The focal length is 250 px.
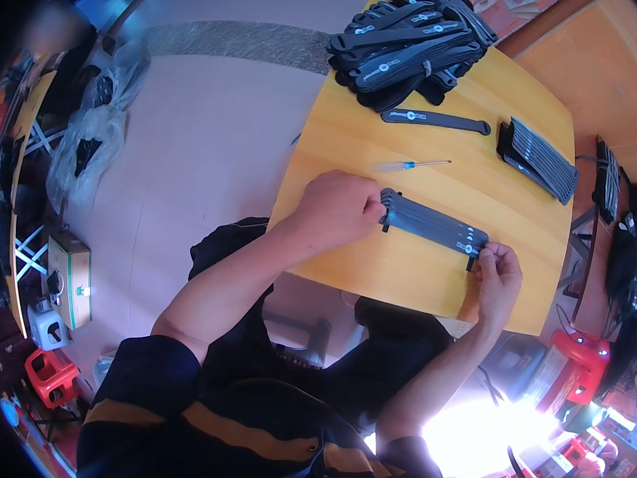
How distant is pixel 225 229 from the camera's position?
403 millimetres

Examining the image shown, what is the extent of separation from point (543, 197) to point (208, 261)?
2.094 feet

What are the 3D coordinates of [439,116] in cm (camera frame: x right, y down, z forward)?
(18.8, -19.6, 32.1)

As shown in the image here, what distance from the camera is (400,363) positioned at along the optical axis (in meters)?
0.353

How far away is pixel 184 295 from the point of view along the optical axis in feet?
0.909

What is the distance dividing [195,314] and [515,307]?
61.1 cm

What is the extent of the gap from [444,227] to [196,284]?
1.147 feet

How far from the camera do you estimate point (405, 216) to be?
32.9cm

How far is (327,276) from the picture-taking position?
1.111 feet

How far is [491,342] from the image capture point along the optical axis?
264mm

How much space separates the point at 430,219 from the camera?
0.330 m

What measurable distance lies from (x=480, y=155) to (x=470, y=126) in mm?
53

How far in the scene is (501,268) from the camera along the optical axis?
30.5cm

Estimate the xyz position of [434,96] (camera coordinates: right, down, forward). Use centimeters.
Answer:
(17.6, -22.5, 30.5)

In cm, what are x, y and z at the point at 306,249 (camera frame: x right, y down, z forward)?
(-1.3, 1.1, 26.0)

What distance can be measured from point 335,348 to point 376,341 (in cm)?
49.8

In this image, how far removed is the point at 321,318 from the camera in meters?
0.861
